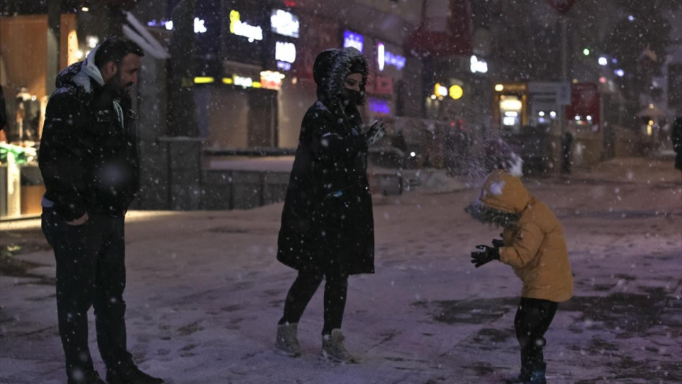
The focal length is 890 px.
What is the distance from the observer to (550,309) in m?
4.67

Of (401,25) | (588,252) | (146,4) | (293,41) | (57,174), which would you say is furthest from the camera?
(401,25)

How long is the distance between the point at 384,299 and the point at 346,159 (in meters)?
2.64

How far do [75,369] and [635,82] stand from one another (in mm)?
72574

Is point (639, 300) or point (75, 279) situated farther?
point (639, 300)

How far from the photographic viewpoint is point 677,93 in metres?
58.2

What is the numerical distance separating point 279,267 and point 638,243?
4787 millimetres

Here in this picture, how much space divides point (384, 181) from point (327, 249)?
14114 millimetres

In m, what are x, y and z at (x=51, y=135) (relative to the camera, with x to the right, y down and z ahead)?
(-1.39, -0.27, 4.26)

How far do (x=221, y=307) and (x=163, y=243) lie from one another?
4.53 meters

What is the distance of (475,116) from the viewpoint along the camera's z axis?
24.2ft

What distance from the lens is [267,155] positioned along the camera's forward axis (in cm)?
2534

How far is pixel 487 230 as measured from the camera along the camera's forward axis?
12.8 meters

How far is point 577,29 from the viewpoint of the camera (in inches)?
2060

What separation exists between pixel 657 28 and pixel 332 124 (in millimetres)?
60675

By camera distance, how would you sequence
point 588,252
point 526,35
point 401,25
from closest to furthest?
point 588,252 < point 401,25 < point 526,35

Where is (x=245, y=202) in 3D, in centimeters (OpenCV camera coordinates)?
(-189, 20, 1747)

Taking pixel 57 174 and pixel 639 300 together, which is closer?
pixel 57 174

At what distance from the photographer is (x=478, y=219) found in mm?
4668

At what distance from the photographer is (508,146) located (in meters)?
5.30

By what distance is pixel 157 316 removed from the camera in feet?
21.6

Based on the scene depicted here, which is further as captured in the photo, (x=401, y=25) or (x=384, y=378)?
(x=401, y=25)

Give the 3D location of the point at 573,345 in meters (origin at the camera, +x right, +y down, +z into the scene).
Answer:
(1.47, 0.97, 5.58)
